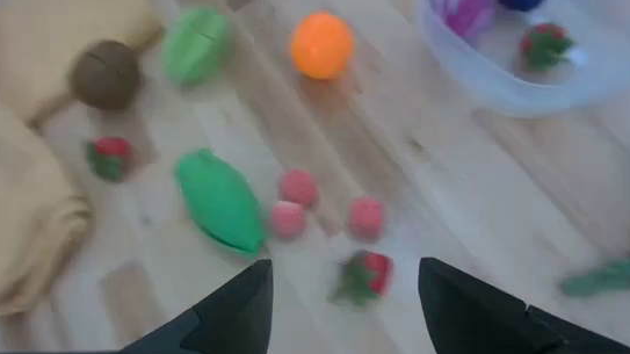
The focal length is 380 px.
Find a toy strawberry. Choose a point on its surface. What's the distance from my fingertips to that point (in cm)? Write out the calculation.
Where the fingertips would meet: pixel (348, 272), depth ≈ 10.9 cm
Toy strawberry: pixel (107, 151), depth ≈ 31.6 cm
Forward = object depth − fingertip depth = 31.6 − 10.9 = 20.7 cm
Right of the fingertips ≈ -18.2 cm
Down from the fingertips ≈ -6.6 cm
Distance = √(forward² + right² + down²) = √(20.7² + (-18.2)² + (-6.6)²) = 28.3 cm
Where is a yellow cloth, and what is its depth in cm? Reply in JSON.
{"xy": [14, 212], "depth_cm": 31.1}
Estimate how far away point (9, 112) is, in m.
0.354
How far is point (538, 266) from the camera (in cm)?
26.4
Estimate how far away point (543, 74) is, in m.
0.311
